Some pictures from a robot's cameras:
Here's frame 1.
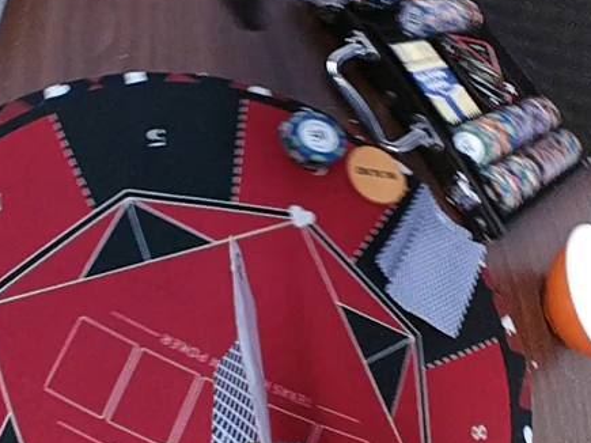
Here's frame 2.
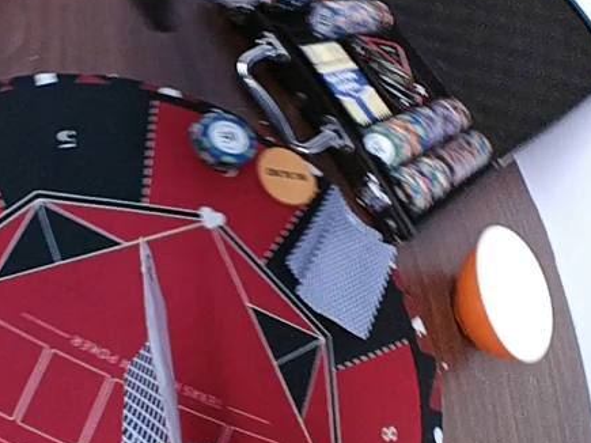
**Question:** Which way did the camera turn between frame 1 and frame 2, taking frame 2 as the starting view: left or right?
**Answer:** left

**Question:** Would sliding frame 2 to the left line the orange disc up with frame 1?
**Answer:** no

